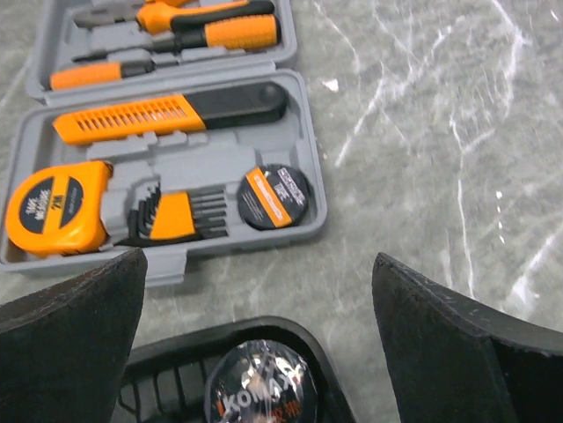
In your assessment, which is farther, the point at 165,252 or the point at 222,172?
the point at 222,172

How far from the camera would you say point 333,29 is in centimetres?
30.6

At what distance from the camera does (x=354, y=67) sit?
11.34 inches

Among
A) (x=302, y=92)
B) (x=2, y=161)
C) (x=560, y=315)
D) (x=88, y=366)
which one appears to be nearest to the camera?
(x=88, y=366)

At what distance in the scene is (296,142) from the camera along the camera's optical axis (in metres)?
0.24

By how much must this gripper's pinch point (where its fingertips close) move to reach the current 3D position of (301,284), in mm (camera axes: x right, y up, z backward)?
(20, -24, -75)

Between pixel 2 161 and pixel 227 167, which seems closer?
pixel 227 167

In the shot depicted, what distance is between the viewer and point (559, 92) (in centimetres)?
26.5

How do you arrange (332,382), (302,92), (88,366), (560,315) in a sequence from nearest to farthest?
(88,366)
(332,382)
(560,315)
(302,92)

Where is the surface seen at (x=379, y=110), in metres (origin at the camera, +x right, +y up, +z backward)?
(0.069, 0.071, -0.270)

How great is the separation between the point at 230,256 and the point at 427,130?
0.515ft

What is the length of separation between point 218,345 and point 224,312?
0.04 m

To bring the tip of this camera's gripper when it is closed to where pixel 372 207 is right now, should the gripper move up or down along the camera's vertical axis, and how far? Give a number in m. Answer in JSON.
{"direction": "up", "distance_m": 0.021}

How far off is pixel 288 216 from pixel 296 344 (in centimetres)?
7.3

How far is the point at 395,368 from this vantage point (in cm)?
11.8

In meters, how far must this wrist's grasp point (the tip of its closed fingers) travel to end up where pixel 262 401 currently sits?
0.07

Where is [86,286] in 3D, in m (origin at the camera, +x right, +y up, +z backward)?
(-0.052, -0.020, -0.100)

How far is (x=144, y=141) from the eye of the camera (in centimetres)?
25.2

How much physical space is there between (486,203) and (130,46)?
0.28 meters

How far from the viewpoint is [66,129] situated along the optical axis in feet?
0.84

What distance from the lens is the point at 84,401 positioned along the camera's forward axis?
98 millimetres

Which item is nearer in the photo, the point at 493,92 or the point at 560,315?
the point at 560,315

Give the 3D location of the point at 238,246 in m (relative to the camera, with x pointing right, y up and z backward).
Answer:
(-0.025, -0.020, -0.219)

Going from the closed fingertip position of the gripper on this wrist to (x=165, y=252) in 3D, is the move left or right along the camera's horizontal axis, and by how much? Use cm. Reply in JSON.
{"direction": "left", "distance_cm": 5.6}

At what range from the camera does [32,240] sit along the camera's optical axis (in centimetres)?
21.8

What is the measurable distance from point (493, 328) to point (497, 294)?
0.521 feet

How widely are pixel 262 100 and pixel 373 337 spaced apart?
16.2 centimetres
